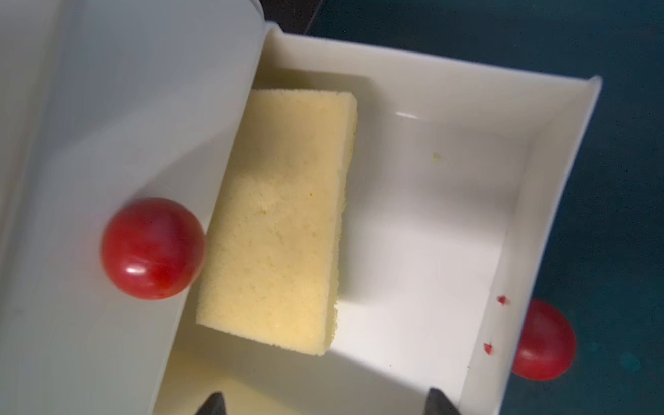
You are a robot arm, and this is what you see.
Of point 565,379 and point 156,72, the more remote from the camera is point 565,379.
In camera coordinates, point 510,231 has a depth of eighteen centimetres.
In this image, the depth of point 628,394 is roughly sixteen centimetres.
